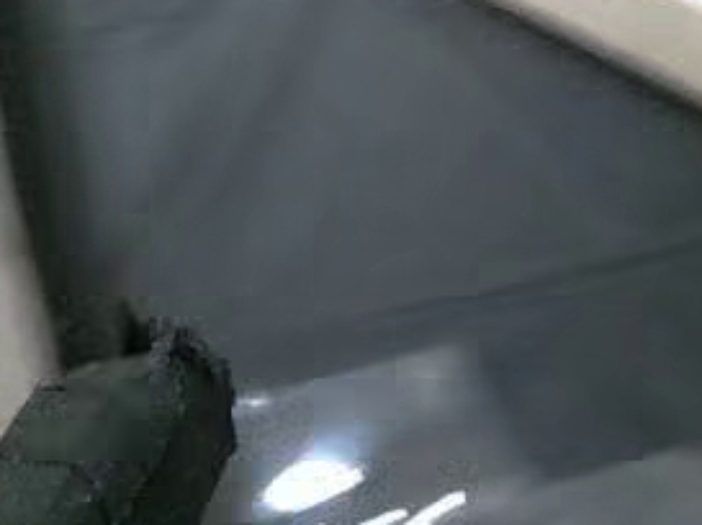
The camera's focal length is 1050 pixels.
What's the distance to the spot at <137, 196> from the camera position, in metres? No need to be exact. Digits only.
0.29
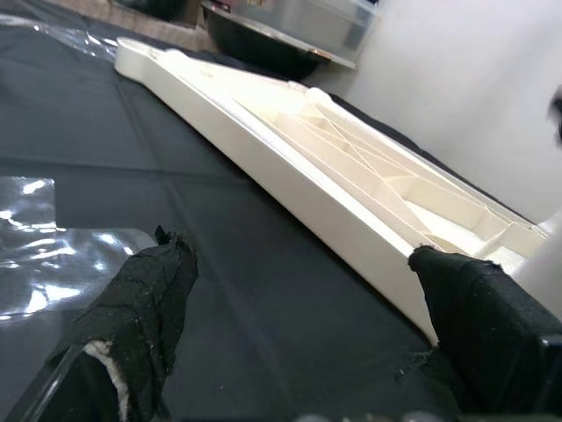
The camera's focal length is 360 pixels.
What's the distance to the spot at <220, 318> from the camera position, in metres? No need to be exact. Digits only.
0.16
